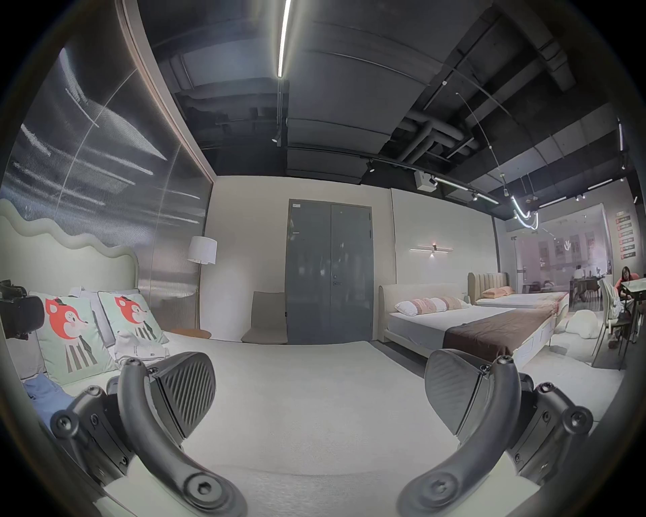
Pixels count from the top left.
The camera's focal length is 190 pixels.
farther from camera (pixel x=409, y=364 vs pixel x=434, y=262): Pixel x=434, y=262.
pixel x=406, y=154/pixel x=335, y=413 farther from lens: Pixel x=406, y=154.
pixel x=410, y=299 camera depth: 2.91 m.
